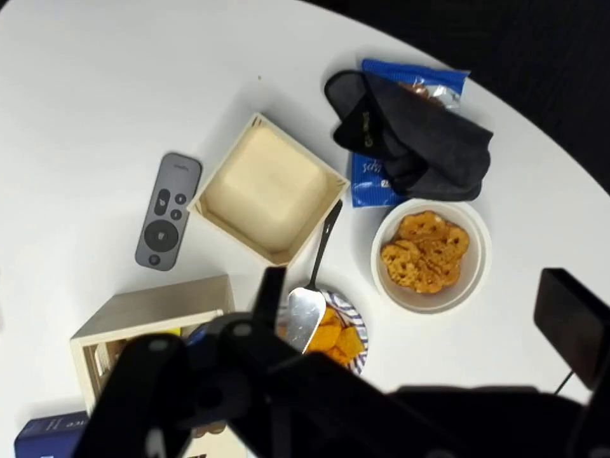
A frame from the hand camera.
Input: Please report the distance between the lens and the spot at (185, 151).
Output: Roughly 55.6 centimetres.
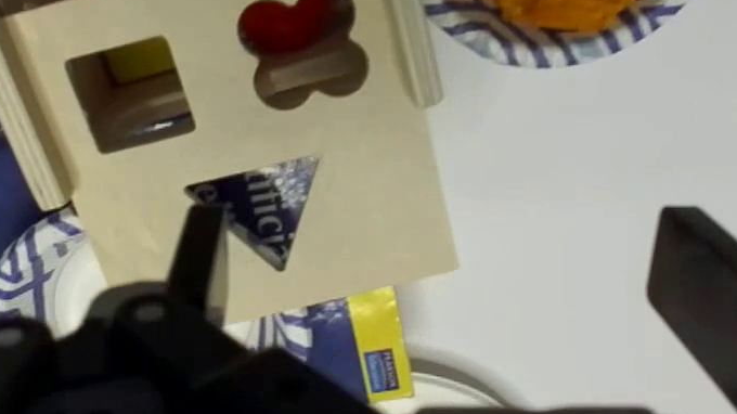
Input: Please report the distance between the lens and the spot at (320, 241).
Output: Roughly 29.2 centimetres.
